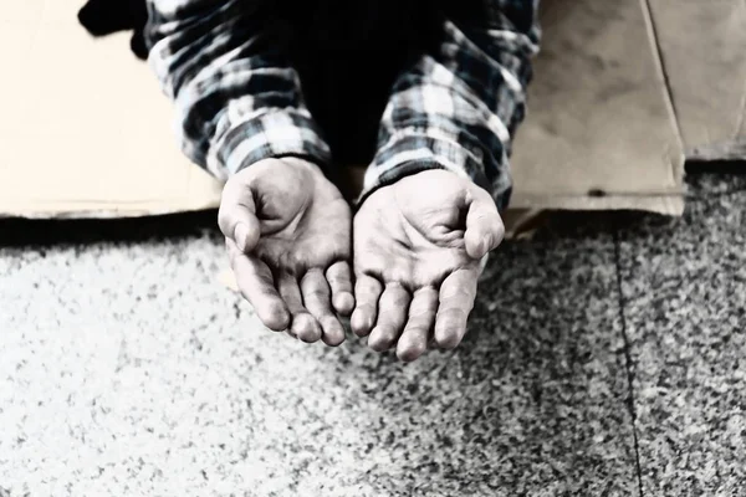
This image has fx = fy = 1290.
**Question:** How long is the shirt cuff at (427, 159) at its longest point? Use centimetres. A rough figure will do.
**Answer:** Around 13 cm long.

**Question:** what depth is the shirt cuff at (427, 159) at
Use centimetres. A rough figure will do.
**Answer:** Close to 117 cm.

